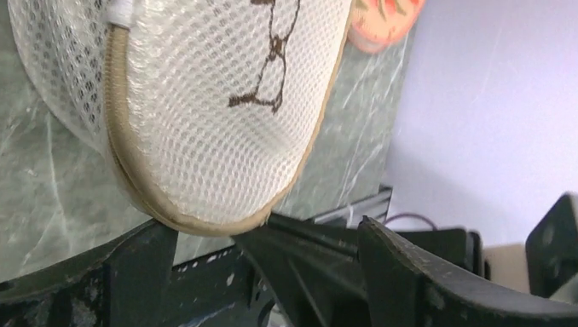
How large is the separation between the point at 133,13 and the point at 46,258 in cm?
17.6

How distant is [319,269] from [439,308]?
0.370 ft

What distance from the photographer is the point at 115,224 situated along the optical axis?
0.789ft

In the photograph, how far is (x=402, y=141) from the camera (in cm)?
66.1

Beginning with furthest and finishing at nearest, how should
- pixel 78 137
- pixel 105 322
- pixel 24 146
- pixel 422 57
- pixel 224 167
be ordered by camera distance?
pixel 422 57
pixel 78 137
pixel 24 146
pixel 224 167
pixel 105 322

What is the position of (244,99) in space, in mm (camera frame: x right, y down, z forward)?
(-19, -27, 155)

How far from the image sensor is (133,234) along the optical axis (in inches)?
4.52

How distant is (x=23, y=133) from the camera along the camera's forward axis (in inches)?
7.26

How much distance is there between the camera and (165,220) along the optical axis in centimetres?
13.3

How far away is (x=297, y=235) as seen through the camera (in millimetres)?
189

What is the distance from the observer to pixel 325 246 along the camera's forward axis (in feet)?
0.61

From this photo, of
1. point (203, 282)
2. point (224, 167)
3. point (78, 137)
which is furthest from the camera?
point (203, 282)

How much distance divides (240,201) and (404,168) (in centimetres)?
54.5

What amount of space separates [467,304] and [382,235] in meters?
0.05

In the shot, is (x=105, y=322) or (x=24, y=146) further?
(x=24, y=146)

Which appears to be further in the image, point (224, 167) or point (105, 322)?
point (224, 167)

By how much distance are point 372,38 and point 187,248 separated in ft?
0.93

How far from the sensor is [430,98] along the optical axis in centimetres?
63.0

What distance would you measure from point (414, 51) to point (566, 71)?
0.22 m

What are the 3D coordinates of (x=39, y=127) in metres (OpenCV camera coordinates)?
(-0.131, -0.019, 0.190)

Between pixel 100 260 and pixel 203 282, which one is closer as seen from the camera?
pixel 100 260

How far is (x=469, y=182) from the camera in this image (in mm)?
606

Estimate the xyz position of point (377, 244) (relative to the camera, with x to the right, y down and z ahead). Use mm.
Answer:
(28, 26, 115)
